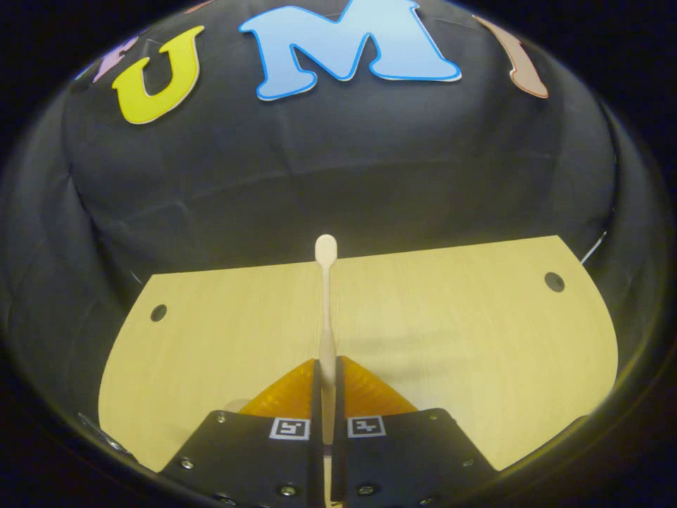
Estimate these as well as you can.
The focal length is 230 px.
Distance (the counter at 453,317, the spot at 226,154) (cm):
51.4
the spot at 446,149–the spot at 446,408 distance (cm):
44.3
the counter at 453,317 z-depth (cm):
30.6
